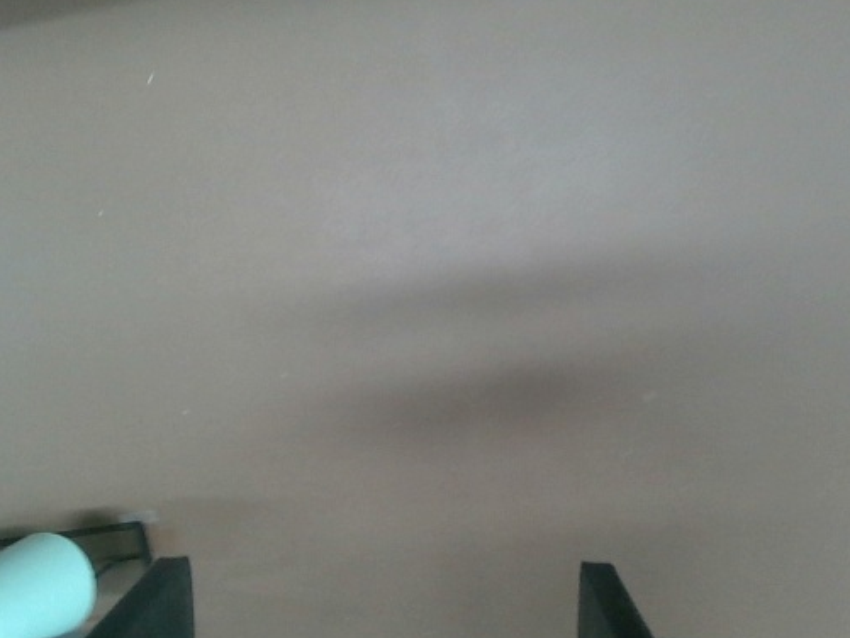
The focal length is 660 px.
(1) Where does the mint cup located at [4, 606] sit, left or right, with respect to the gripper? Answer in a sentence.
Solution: To reach the mint cup located at [4, 606], the hand has to go left.
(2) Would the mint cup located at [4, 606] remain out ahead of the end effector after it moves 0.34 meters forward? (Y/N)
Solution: N
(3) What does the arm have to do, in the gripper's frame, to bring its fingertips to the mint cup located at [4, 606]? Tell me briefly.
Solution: It's 0.256 meters left, 0.136 meters down and 0.230 meters forward.
